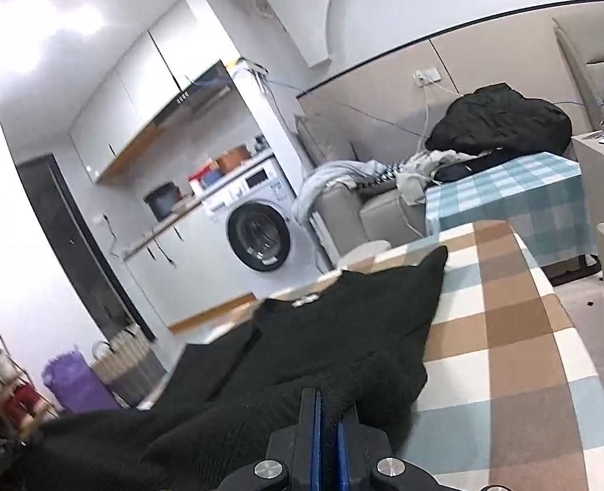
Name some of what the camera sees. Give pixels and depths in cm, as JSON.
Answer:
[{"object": "checked tablecloth", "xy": [505, 321], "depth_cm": 31.7}]

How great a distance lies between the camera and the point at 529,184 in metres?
1.08

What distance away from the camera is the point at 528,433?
185 mm

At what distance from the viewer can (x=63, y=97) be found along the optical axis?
2.80 metres

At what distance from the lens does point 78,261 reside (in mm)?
3189

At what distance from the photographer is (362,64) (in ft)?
9.36

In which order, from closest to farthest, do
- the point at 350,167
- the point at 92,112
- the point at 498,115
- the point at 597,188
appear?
1. the point at 597,188
2. the point at 498,115
3. the point at 350,167
4. the point at 92,112

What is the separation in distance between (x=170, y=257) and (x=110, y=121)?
1639mm

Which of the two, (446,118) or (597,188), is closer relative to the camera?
(597,188)

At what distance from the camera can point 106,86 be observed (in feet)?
9.98

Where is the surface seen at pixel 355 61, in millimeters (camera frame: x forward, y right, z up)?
(2882, 438, 1702)

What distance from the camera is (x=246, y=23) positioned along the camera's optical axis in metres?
2.69

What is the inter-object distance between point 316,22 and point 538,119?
6.853 ft

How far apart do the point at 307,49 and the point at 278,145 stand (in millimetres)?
1107

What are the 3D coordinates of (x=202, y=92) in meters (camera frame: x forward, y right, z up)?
(2.998, -0.931, 1.469)

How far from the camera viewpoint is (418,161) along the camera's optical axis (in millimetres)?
1999

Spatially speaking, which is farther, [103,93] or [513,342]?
[103,93]

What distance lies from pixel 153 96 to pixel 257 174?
1404mm
